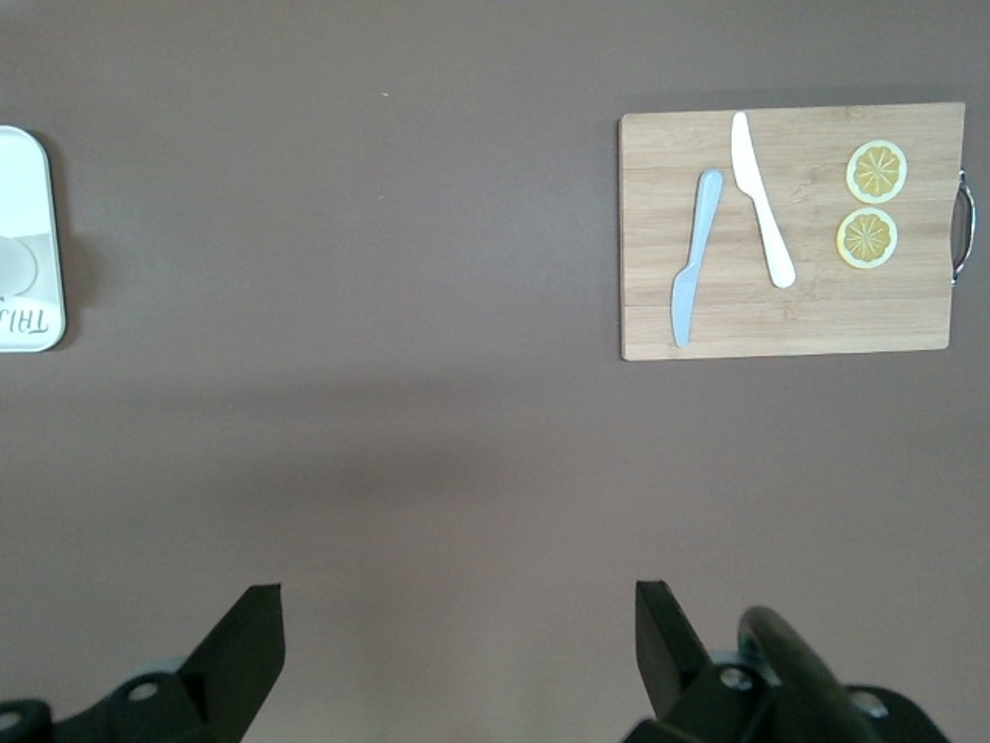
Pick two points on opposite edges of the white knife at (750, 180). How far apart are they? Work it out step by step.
Real size ≈ 16.9 cm
Edges: (732, 121), (784, 287)
Size in pixels = √((784 - 732)² + (287 - 121)²) = 174 px
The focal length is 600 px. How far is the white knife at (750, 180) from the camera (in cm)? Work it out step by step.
Distance from the camera = focal length · real size / size in pixels = 600 · 16.9 / 174 = 58.3 cm
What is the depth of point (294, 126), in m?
0.586
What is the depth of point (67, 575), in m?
0.649
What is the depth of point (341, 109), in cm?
58.4
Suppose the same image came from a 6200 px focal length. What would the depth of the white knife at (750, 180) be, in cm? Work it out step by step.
Distance from the camera = focal length · real size / size in pixels = 6200 · 16.9 / 174 = 602.2 cm
